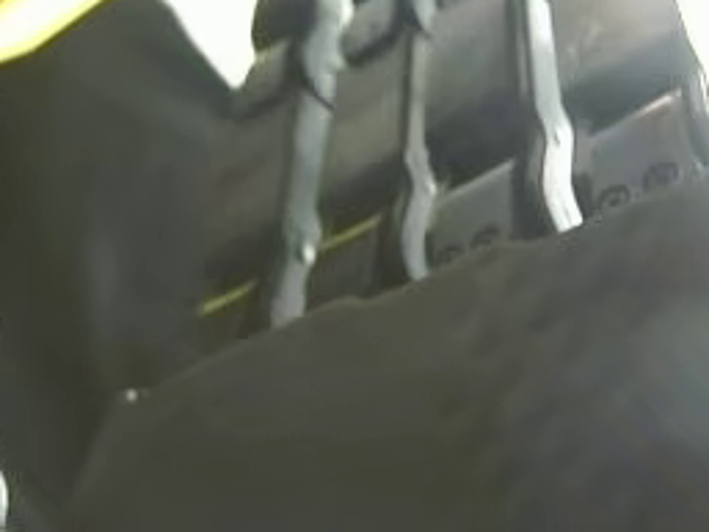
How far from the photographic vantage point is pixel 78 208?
2.844 ft

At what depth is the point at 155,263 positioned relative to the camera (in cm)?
88.0

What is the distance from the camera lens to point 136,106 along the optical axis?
0.866 meters

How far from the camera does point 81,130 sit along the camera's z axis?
2.824 ft
